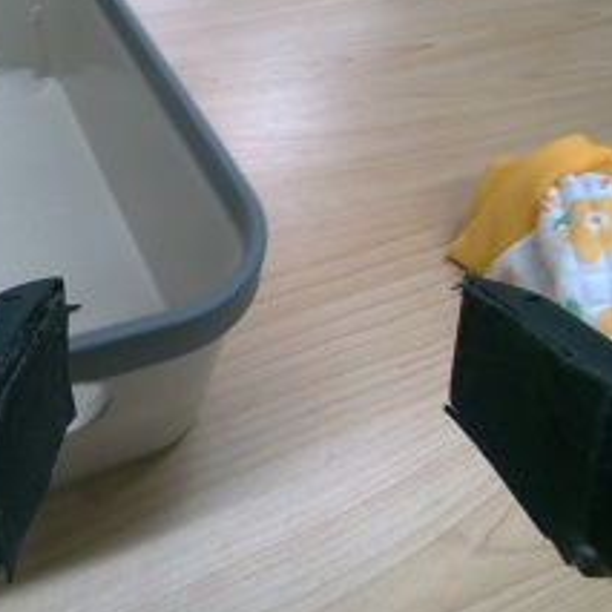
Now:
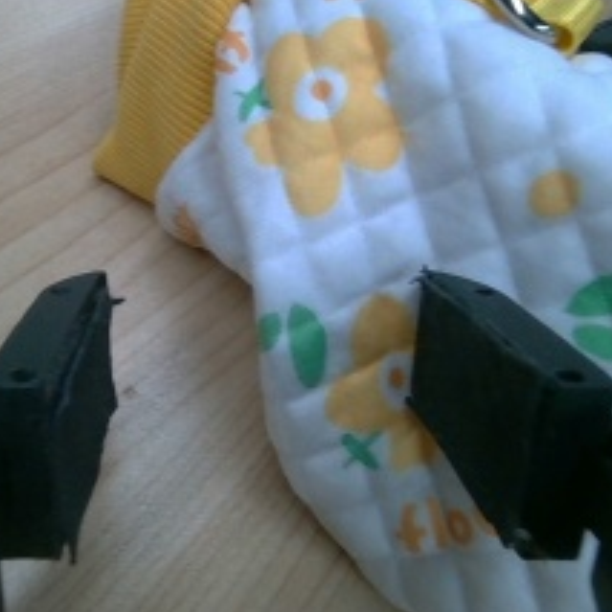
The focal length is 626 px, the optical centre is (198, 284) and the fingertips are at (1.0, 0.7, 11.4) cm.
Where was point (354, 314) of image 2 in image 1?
[601, 311]
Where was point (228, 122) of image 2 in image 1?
[546, 230]
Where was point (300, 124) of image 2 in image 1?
[584, 231]
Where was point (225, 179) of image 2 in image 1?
[540, 253]
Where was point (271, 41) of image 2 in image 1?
[572, 200]
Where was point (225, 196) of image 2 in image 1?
[538, 261]
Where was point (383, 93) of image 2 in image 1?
out of view
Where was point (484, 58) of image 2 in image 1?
out of view
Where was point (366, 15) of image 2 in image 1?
out of view
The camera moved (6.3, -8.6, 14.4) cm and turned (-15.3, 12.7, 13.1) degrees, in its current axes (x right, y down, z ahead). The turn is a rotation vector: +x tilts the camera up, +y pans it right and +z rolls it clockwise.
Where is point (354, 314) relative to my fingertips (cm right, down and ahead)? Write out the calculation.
Same point in image 1: (601, 311)
Lens distortion: small
Corrected for the turn = (601, 311) rotated by (15.3, -12.7, -13.1) degrees = (417, 76)
Shift in y = 76 - 314 = -238 px
Pixels from centre = 76 - 284 = -208 px
Depth = (focal length × move down - pixels from centre × move ahead) / shift = (626 × (-8.6) - (-208) × 14.4) / (-238) = (-5383.6 - (-2995.2)) / (-238) = -2388.4 / (-238) = 10.0 cm
Right of the camera = (x - centre x) × depth / focal length = (354 - 198) × 10.0 / 626 = 2.5 cm
Down from the camera = (y - centre y) × depth / focal length = (314 - 284) × 10.0 / 626 = 0.5 cm
From the fingertips = (right, down, depth) - fingertips = (2.5, 0.5, 10.0) - (1.0, 0.7, 11.4) = (1.5, -0.2, -1.4) cm
Between the fingers? yes
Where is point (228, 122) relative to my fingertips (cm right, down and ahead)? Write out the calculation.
Same point in image 1: (546, 230)
Lens distortion: small
Corrected for the turn = (546, 230) rotated by (15.3, -12.7, -13.1) degrees = (361, 4)
Shift in x = 361 - 228 = 133 px
Pixels from centre = 361 - 198 = 163 px
Depth = (focal length × move right - pixels from centre × move ahead) / shift = (626 × 6.3 - 163 × 14.4) / 133 = (3943.8 - 2347.2) / 133 = 1596.6 / 133 = 12.0 cm
Right of the camera = (x - centre x) × depth / focal length = (228 - 198) × 12.0 / 626 = 0.6 cm
Down from the camera = (y - centre y) × depth / focal length = (122 - 284) × 12.0 / 626 = -3.1 cm
From the fingertips = (right, down, depth) - fingertips = (0.6, -3.1, 12.0) - (1.0, 0.7, 11.4) = (-0.4, -3.8, 0.6) cm
Between the fingers? no
